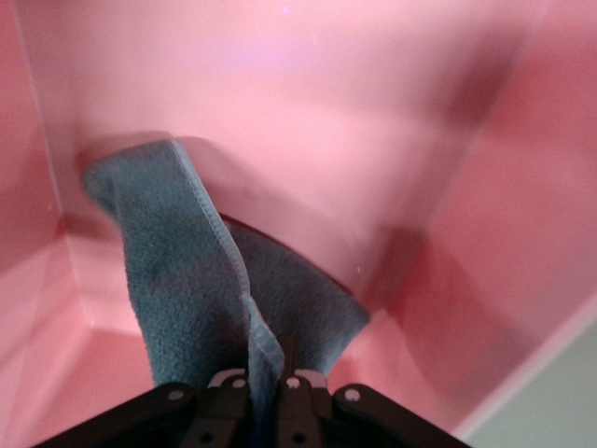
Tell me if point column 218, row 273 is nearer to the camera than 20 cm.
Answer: yes
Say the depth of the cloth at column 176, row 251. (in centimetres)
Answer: roughly 16.3 cm
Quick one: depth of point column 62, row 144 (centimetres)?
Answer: roughly 18.5 cm
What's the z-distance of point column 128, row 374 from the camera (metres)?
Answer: roughly 0.256 m
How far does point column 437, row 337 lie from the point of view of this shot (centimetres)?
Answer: roughly 19.9 cm
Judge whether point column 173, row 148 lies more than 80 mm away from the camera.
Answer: yes
